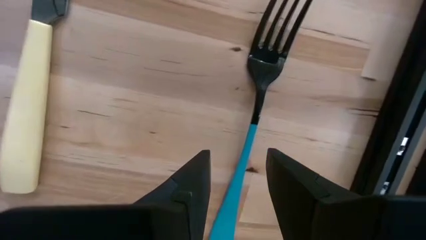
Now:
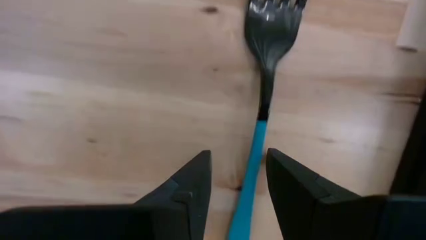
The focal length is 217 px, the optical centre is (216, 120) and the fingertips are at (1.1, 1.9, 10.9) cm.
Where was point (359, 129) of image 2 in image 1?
[333, 132]
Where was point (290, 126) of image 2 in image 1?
[282, 127]
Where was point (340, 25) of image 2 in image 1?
[321, 61]
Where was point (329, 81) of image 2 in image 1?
[311, 98]
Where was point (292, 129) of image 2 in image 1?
[284, 129]
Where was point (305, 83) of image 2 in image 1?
[294, 98]
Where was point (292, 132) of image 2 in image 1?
[284, 132]
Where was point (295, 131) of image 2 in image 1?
[286, 131]
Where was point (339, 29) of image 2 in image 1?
[319, 63]
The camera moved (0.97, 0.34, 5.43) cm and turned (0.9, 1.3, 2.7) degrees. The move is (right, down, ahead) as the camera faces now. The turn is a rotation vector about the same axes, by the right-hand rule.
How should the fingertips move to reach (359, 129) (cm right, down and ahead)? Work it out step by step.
Same point in image 1: (333, 132)
Lens distortion: small
Corrected for the turn = (333, 132) rotated by (-0.9, -1.3, -2.7) degrees = (327, 130)
Disparity in x = 327 - 359 = -32 px
Pixels from centre = 327 - 216 = 111 px
Depth = (focal length * move right - pixels from centre * move ahead) / disparity = (217 * 0.97 - 111 * 5.43) / (-32) = (210.49 - 602.73) / (-32) = -392.24 / (-32) = 12.3 cm
Right of the camera = (x - centre x) * depth / focal length = (359 - 216) * 12.3 / 217 = 8.1 cm
Down from the camera = (y - centre y) * depth / focal length = (129 - 120) * 12.3 / 217 = 0.5 cm
Offset = (right, down, depth) - fingertips = (8.1, 0.5, 12.3) - (1.1, 1.9, 10.9) = (7.0, -1.4, 1.4) cm
Would closing now pinch that exact spot? no
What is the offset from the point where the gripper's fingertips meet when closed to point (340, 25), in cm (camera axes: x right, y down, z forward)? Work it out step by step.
Same point in image 1: (321, 61)
Lens distortion: small
Corrected for the turn = (321, 61) rotated by (-0.9, -1.3, -2.7) degrees = (312, 61)
Disparity in y = 61 - 25 = 36 px
Pixels from centre = 61 - 120 = -59 px
Depth = (focal length * move down - pixels from centre * move ahead) / disparity = (217 * 0.34 - (-59) * 5.43) / 36 = (73.78 - (-320.37)) / 36 = 394.15 / 36 = 10.9 cm
Right of the camera = (x - centre x) * depth / focal length = (340 - 216) * 10.9 / 217 = 6.2 cm
Down from the camera = (y - centre y) * depth / focal length = (25 - 120) * 10.9 / 217 = -4.8 cm
Offset = (right, down, depth) - fingertips = (6.2, -4.8, 10.9) - (1.1, 1.9, 10.9) = (5.1, -6.7, 0.0) cm
Would closing now pinch that exact spot? no
